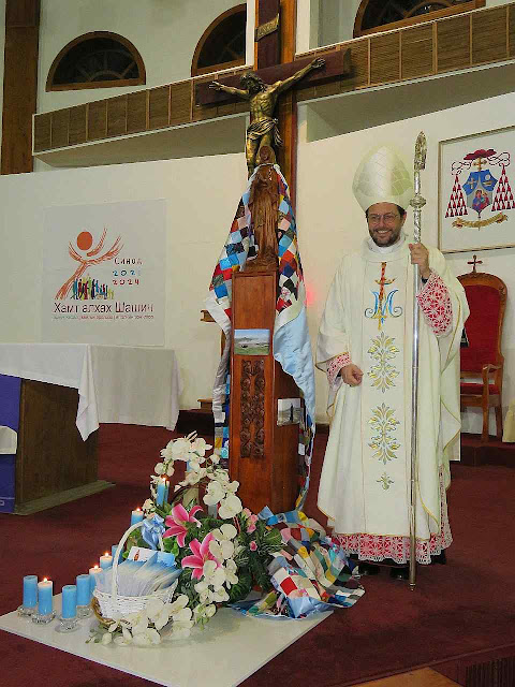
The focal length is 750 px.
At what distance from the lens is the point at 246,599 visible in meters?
2.60

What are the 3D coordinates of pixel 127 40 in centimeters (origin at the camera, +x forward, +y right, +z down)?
(981, -172, -399)

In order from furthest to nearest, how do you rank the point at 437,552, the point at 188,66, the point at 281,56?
the point at 188,66, the point at 281,56, the point at 437,552

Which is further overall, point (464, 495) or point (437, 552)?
point (464, 495)

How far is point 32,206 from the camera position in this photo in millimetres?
9008

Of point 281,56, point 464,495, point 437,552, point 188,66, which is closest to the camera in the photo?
point 437,552

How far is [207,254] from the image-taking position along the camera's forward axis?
26.6 feet

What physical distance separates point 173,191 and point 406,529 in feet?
20.0

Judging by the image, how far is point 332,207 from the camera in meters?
7.50

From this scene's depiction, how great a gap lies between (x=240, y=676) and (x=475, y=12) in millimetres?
6440

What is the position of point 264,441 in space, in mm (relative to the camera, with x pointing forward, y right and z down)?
(3051, 29, 402)

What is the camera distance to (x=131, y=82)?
9734 mm

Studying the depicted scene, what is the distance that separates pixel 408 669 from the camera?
207cm

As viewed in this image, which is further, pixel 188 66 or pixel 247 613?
pixel 188 66

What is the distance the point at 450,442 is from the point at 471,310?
10.8 feet

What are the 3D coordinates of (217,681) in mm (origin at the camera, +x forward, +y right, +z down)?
(1968, -106, 891)

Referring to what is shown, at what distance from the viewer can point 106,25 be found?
9961 millimetres

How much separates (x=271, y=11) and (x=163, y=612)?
7078mm

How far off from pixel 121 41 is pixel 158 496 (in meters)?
8.52

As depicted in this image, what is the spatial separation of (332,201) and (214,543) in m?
5.60

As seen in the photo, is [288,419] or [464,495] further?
[464,495]

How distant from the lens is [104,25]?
996cm

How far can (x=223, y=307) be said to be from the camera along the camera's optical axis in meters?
3.31
